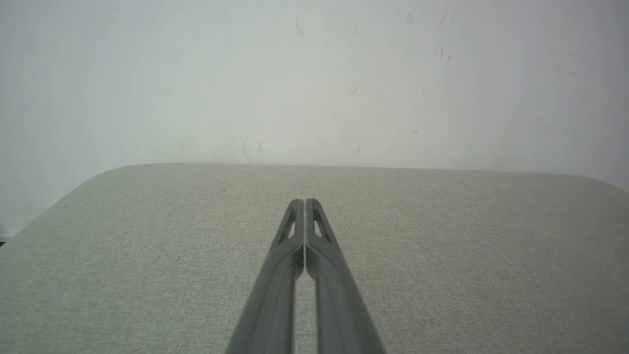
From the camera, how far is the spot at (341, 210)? about 32.2 centimetres
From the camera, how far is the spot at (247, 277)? about 22.9 centimetres
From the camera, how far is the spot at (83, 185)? about 41.2 centimetres
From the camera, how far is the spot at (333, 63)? about 47.8 centimetres
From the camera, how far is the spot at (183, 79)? about 48.7 centimetres
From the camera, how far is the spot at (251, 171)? about 42.8 centimetres
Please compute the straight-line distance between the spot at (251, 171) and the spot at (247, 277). about 22.7 centimetres
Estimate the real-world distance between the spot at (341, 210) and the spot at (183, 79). about 41.6 centimetres
